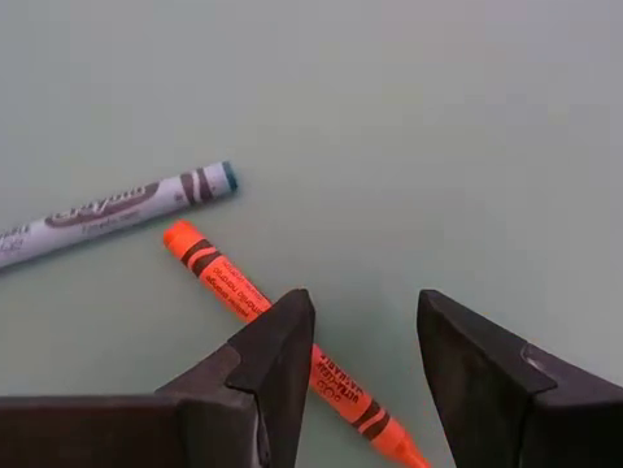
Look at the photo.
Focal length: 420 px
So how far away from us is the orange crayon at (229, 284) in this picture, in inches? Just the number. 4.3
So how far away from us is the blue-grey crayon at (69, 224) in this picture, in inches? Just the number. 4.5
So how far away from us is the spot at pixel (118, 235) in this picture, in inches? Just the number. 4.6
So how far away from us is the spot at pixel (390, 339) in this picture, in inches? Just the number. 4.3
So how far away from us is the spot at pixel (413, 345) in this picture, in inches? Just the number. 4.3
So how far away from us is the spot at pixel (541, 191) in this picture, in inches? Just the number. 4.5
